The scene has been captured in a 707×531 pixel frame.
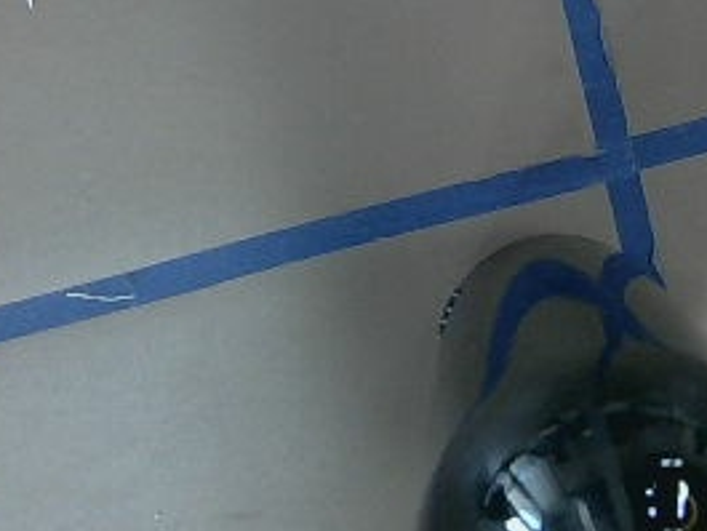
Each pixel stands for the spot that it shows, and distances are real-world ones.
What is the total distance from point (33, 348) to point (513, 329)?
0.498 ft

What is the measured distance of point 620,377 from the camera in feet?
0.683

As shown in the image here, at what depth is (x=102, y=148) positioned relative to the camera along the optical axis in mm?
355

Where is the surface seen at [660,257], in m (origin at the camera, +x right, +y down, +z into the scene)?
(0.088, -0.002, 0.350)

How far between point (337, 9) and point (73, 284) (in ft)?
0.356

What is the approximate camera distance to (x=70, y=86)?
35.3 centimetres

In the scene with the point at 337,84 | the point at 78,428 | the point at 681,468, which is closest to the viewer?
the point at 681,468

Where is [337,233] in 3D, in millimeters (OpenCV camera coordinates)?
(-4, -9, 354)

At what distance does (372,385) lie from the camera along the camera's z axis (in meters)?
0.362

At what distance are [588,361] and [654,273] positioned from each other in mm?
141

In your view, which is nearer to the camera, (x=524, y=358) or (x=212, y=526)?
(x=524, y=358)

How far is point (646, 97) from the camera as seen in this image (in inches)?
13.46

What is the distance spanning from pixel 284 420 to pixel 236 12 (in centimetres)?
11.8

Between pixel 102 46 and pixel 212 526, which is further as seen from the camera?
pixel 212 526

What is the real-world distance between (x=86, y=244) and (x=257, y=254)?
0.048 metres

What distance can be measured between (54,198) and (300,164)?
0.228 ft

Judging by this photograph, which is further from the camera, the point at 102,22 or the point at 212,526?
the point at 212,526

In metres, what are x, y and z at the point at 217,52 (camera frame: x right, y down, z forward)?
(-0.038, -0.059, 0.348)

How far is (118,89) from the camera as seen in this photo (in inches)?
13.85

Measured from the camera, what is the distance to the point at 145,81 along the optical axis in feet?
1.151

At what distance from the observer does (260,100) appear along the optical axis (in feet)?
1.146

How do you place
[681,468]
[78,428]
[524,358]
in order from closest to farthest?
1. [681,468]
2. [524,358]
3. [78,428]

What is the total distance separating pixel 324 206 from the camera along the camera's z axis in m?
0.354
